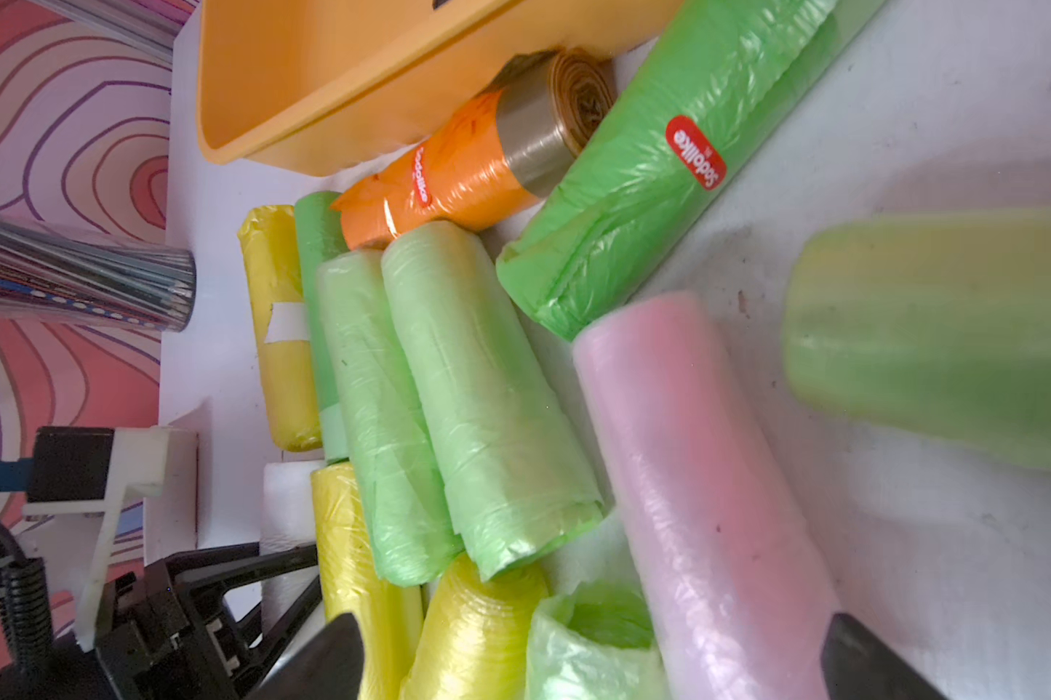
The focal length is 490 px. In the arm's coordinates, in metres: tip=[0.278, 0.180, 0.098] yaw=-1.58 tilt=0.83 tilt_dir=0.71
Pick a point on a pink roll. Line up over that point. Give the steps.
Pink roll: pixel (710, 517)
Going straight down, the gripper lands at: (689, 585)
Error right in the picture ≈ 0.006 m
Error up in the picture ≈ 0.017 m
Picture right, in the arm's axes = (cos(yaw), sin(yaw)) = (cos(-1.58), sin(-1.58)) = (-0.009, -1.000)
Picture up, in the arm's axes = (-sin(yaw), cos(yaw)) = (1.000, -0.009)
Move = error right × picture right + error up × picture up = 0.006 × (-0.009, -1.000) + 0.017 × (1.000, -0.009) = (0.017, -0.006) m
New position = tip + move = (0.278, 0.180) + (0.017, -0.006) = (0.295, 0.174) m
Distance to move = √(0.017² + (-0.006)²) = 0.018 m
Lined up before the move (within 0.02 m)? 0.018 < 0.02, so yes
